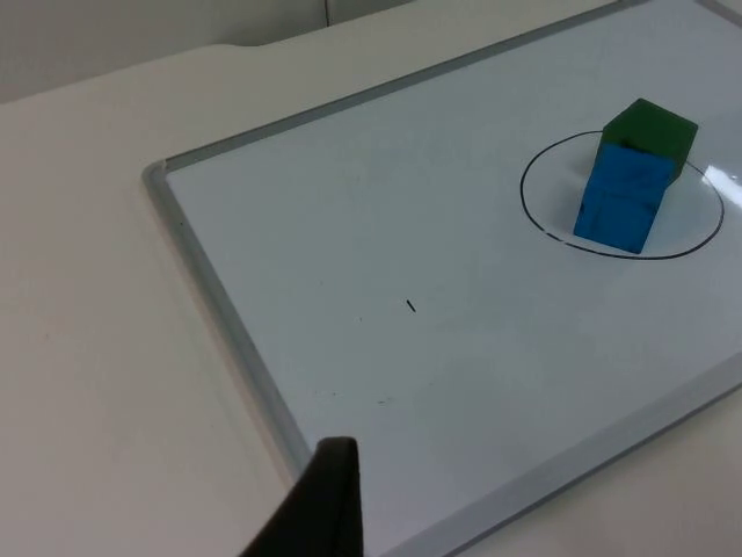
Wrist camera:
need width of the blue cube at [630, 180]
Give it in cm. 4.8 cm
